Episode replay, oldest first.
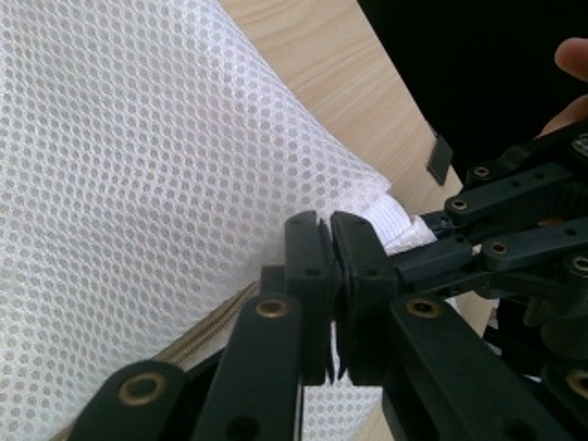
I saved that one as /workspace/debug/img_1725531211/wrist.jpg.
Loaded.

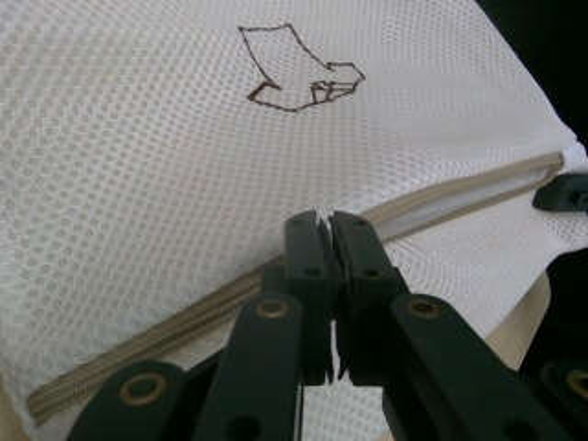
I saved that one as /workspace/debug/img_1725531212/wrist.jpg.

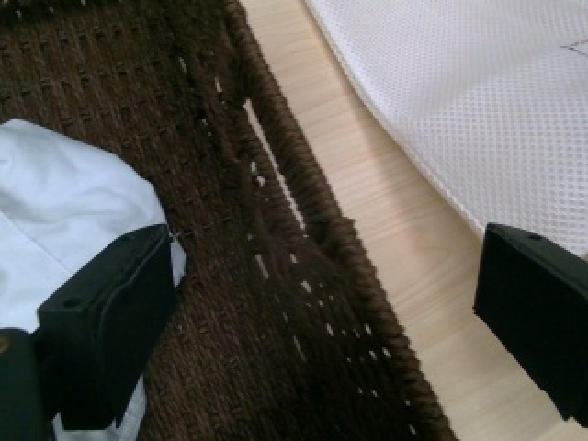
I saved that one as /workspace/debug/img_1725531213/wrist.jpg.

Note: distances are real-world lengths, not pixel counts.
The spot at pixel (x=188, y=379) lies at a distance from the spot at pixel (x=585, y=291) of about 7.7 in.
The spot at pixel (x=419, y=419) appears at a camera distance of 5.3 in.
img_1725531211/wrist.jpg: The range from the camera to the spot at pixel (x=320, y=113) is 9.7 in.
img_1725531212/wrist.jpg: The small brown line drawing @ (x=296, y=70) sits 7.9 in from the camera.
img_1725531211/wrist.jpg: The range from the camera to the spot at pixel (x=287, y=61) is 9.2 in.
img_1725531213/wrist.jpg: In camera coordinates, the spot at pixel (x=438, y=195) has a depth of 11.3 in.
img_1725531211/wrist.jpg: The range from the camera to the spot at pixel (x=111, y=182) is 5.8 in.
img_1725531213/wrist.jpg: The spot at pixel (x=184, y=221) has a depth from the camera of 9.4 in.
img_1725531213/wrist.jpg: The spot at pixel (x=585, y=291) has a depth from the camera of 2.7 in.
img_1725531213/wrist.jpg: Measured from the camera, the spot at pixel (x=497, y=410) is 10.1 in away.
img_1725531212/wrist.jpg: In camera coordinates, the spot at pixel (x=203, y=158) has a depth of 6.4 in.
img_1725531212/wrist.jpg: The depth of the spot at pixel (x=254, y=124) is 7.0 in.
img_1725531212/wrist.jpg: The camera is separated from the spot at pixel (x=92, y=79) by 5.6 in.
